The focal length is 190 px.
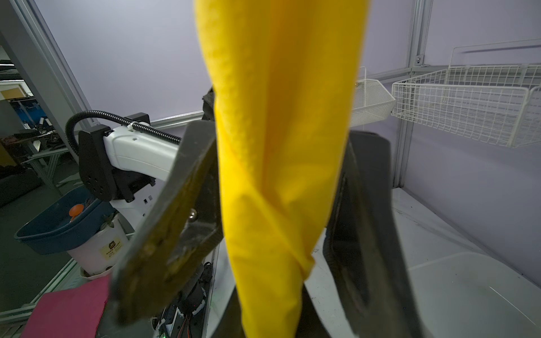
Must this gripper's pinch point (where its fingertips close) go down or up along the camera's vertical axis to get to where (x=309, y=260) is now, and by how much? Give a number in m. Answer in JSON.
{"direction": "up", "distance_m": 0.019}

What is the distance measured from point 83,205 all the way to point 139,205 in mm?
539

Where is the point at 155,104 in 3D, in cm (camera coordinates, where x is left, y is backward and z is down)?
(34.9, -59.2, -17.3)

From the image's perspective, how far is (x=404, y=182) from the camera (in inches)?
29.90

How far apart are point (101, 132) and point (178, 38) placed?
0.391 meters

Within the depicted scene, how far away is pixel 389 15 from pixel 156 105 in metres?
0.741

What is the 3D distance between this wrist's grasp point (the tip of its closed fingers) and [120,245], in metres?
0.789

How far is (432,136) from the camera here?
606 millimetres

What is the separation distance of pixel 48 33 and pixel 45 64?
0.072 metres

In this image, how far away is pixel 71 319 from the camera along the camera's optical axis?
0.505 metres

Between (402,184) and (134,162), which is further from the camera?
(402,184)

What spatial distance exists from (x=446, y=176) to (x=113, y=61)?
40.74 inches

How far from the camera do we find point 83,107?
564 millimetres

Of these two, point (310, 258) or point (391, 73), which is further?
point (391, 73)

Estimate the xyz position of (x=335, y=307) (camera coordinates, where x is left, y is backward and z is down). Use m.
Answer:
(-0.154, -0.429, 0.305)

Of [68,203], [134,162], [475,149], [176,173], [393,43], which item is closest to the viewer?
[176,173]

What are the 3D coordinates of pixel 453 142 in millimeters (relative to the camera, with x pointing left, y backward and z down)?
(-534, -544, -55)

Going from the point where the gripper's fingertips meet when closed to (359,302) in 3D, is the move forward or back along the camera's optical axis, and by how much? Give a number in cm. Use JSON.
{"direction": "back", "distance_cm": 3.3}

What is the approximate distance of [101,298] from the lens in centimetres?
54.4

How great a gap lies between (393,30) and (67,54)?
93.4cm

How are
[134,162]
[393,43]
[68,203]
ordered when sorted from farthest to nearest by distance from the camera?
1. [68,203]
2. [393,43]
3. [134,162]

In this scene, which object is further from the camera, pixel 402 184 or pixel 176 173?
pixel 402 184

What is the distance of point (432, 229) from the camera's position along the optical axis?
0.556 metres

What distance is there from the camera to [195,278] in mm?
450

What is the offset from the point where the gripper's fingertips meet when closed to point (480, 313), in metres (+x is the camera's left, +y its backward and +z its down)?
(-0.420, -0.278, 0.224)

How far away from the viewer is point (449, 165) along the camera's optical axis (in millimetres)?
566

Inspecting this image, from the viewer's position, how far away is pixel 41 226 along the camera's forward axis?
560mm
